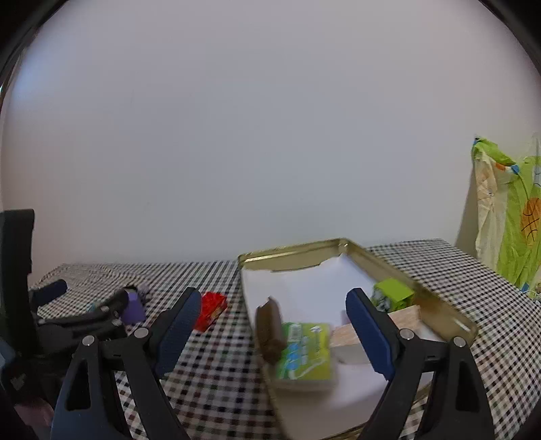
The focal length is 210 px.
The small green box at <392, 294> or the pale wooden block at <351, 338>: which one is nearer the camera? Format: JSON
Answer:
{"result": "pale wooden block"}
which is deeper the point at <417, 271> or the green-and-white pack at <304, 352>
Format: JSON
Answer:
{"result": "point at <417, 271>"}
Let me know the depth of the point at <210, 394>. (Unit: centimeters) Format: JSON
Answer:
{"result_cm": 13.5}
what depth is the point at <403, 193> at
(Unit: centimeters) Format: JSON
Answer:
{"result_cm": 38.0}
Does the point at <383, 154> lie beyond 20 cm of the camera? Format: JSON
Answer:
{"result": true}
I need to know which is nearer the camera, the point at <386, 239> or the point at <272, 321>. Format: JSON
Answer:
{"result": "point at <272, 321>"}
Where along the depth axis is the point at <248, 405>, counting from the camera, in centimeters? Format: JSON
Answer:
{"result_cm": 12.7}
